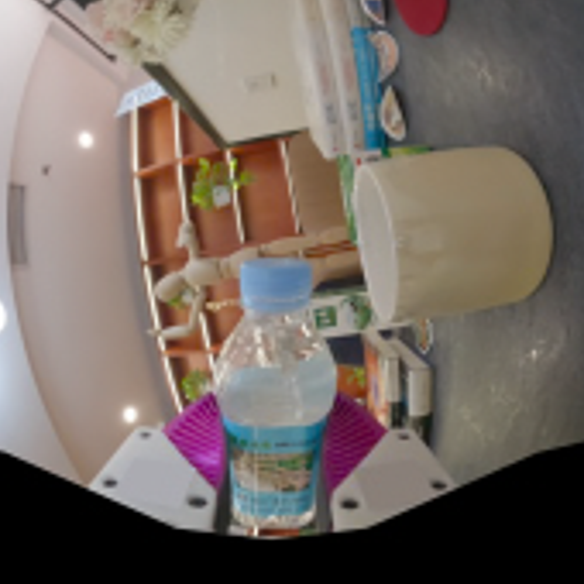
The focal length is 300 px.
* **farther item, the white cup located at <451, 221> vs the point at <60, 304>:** The point at <60, 304>
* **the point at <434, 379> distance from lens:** 0.30 meters
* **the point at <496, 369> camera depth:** 0.17 meters
